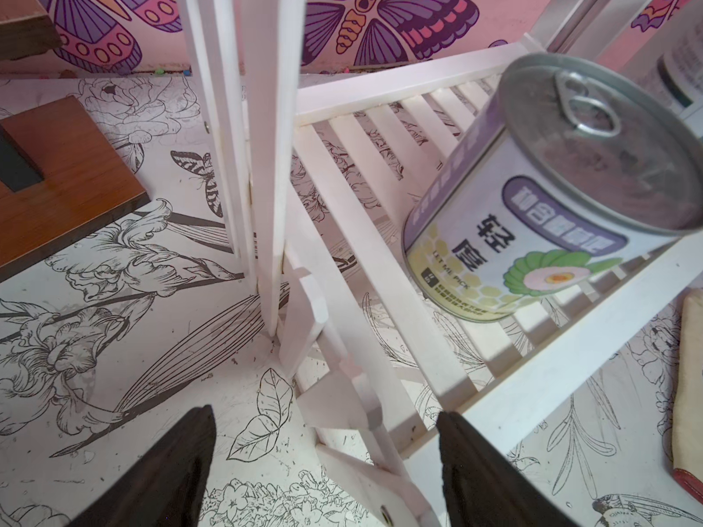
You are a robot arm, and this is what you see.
- pixel 177,340 depth from viewpoint: 0.234 m
- pixel 177,340 distance from pixel 243,289: 0.066 m
- pixel 243,289 distance to camera: 0.264 m
- d(pixel 633,432, pixel 444,249): 0.322 m
- viewer distance to pixel 444,249: 0.126 m
- pixel 534,91 vs pixel 633,432 farther: pixel 633,432
